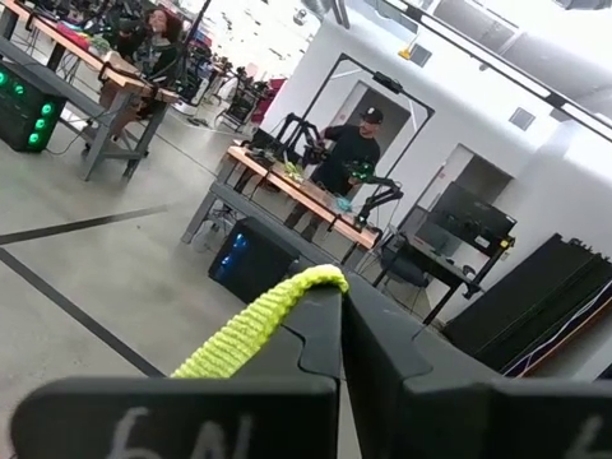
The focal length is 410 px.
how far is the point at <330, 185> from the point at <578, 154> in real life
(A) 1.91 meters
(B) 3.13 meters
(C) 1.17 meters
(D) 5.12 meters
B
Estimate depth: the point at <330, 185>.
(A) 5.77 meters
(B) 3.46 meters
B
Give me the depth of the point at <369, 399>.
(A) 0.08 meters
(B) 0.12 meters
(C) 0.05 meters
A
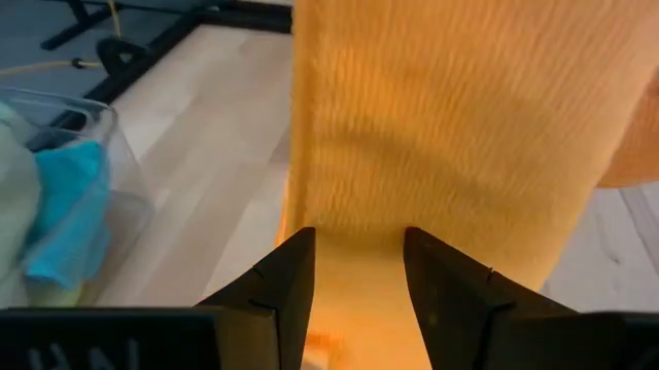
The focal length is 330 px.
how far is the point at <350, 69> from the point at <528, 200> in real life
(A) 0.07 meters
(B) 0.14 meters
A
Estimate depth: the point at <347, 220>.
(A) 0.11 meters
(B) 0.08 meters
A
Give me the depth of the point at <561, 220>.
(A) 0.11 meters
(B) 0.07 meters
A
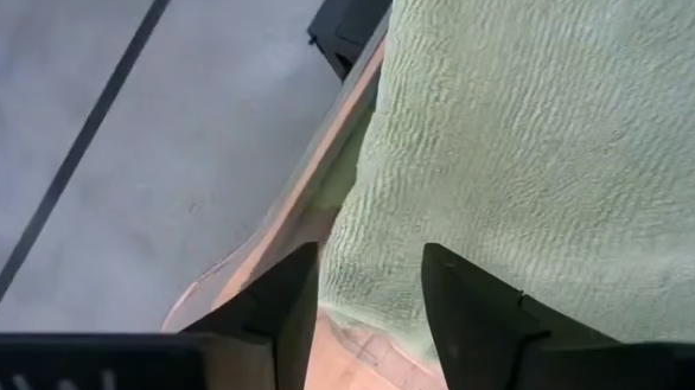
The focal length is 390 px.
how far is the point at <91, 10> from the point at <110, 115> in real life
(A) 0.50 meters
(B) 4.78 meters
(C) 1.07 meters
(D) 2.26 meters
A
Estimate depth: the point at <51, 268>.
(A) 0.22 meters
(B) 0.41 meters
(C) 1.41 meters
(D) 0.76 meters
C
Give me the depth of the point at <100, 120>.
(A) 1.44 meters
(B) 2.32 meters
A
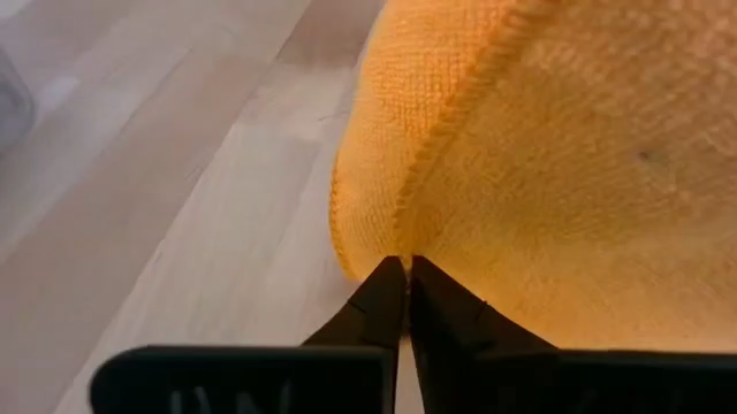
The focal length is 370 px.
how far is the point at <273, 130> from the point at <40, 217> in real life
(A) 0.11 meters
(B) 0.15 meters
A
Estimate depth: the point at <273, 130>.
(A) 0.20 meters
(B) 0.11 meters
A
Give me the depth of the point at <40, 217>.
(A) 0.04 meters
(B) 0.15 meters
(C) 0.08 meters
B
